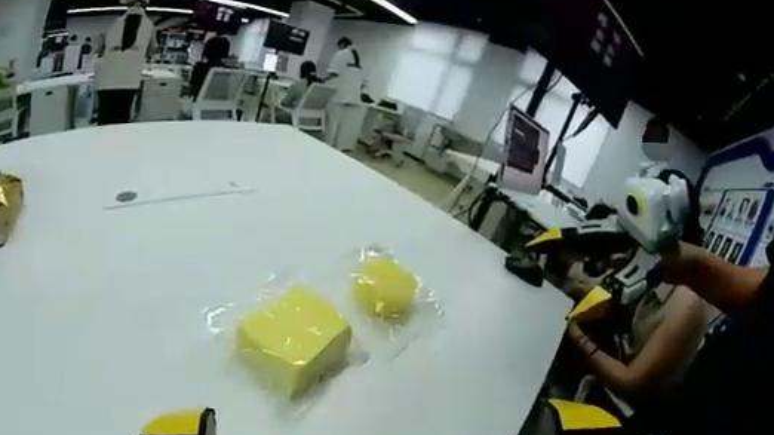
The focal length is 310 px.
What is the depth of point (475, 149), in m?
4.410
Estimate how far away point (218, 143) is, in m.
0.718
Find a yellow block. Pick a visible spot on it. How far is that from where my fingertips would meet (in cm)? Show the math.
Where the fingertips would meet: pixel (374, 385), depth ≈ 12.4 cm
Yellow block: pixel (294, 339), depth ≈ 24.9 cm
Forward = object depth - fingertip depth = 24.9 - 12.4 = 12.5 cm
Right of the fingertips ≈ -6.9 cm
Down from the fingertips ≈ 1.2 cm
Straight-line distance = sqrt(forward^2 + right^2 + down^2) = sqrt(12.5^2 + (-6.9)^2 + 1.2^2) = 14.3 cm
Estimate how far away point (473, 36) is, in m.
4.027
